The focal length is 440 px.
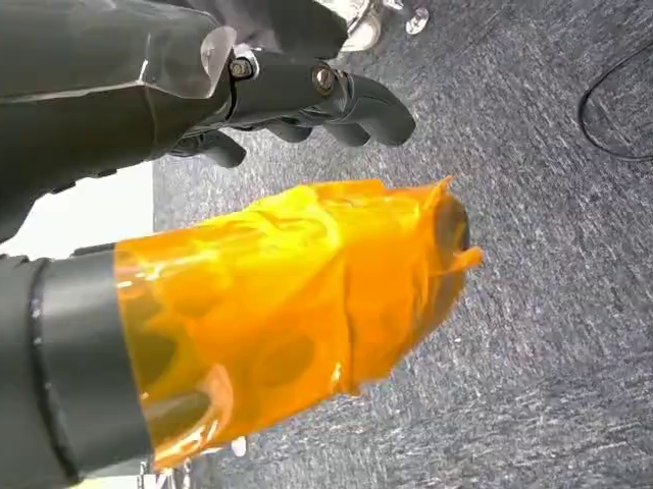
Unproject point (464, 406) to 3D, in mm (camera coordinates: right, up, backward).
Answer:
(171, -203, -554)

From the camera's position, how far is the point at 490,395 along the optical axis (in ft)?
1.740

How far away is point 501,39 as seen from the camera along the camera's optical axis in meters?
0.586

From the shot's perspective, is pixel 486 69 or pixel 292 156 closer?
pixel 486 69

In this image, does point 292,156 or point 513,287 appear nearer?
point 513,287

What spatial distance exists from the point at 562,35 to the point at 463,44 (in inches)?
5.37

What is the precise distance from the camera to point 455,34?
0.640 metres

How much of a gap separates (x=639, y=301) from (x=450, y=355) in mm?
218

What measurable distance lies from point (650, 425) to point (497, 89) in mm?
411

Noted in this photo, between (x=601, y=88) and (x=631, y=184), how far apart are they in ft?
0.376

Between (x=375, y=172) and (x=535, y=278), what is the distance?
29.8cm

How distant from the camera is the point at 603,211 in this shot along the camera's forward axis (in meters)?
0.472

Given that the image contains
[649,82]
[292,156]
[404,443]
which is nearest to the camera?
[649,82]

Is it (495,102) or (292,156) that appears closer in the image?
(495,102)

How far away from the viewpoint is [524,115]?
1.802 ft

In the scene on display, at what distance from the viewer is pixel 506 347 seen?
52.4 cm

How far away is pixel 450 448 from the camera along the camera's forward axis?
1.834 ft

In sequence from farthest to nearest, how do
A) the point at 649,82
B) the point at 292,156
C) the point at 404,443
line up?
the point at 292,156, the point at 404,443, the point at 649,82

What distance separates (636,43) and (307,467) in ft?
2.437

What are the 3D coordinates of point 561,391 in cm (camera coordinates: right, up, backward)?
(24.7, -15.6, -47.4)

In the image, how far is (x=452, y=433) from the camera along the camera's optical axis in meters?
0.560

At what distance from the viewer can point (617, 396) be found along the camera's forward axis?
1.435 feet

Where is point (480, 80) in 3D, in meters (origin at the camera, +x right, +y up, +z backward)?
(0.206, 0.221, -0.602)
